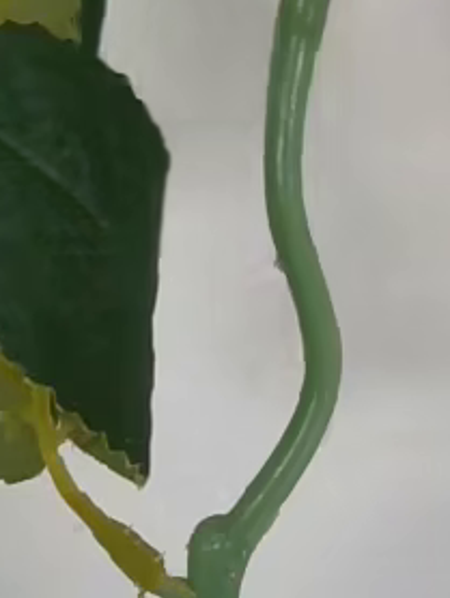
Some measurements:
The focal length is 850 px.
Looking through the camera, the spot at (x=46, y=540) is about 8.6in away.
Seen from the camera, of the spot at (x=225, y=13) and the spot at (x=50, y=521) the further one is the spot at (x=50, y=521).
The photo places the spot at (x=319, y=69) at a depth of 7.3in.
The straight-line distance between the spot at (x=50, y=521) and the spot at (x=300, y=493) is 2.5in.
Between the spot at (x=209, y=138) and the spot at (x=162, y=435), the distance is 2.9in.
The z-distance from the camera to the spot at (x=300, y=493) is 8.4in.
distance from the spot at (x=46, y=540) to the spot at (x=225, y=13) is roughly 5.4in
